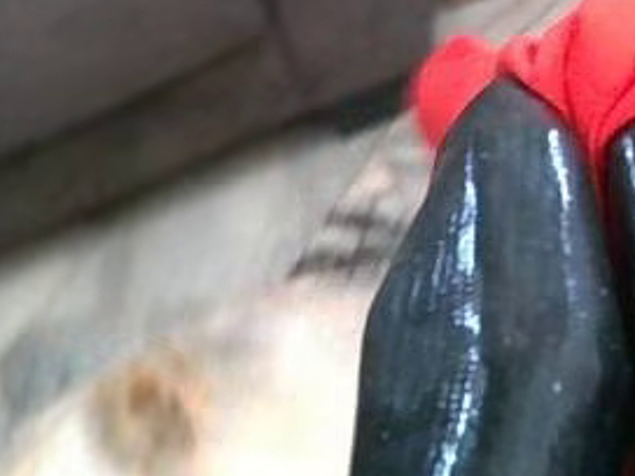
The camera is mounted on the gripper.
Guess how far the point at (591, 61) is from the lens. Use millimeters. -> 74 millimeters.
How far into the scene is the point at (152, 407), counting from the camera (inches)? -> 40.6 inches.
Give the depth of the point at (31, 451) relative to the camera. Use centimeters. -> 105.3 centimeters.
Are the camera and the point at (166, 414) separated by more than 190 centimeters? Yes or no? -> No.
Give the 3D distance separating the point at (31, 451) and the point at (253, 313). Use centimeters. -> 25.6 centimeters.
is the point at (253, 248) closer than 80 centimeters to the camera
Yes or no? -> No.
